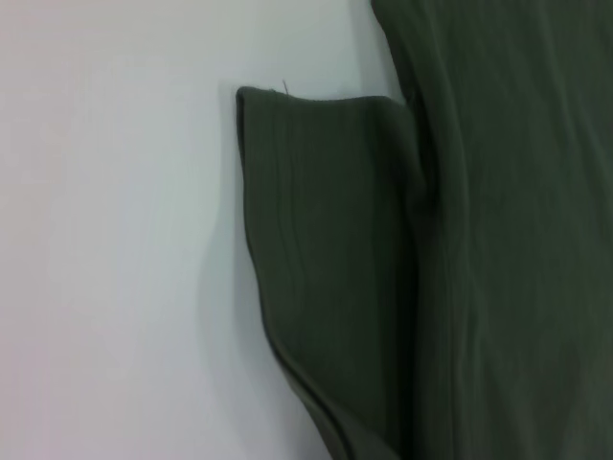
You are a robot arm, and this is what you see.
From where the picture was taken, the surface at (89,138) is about 19 cm away.
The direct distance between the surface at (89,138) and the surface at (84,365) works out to 7 cm.
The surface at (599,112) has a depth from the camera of 33 cm.
